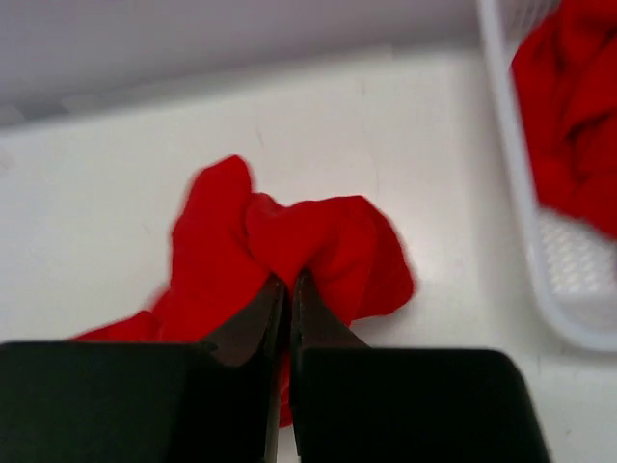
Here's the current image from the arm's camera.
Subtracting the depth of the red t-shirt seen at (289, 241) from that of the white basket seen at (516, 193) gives 13cm.
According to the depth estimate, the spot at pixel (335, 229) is 15cm from the camera.
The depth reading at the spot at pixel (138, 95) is 49cm.
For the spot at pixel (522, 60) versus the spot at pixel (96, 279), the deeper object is the spot at pixel (96, 279).
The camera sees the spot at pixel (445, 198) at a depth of 37cm.
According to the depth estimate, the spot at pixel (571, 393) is 32cm from the camera.
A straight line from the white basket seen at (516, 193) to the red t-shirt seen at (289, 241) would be 20cm long.
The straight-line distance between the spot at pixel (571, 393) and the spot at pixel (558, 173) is 19cm.
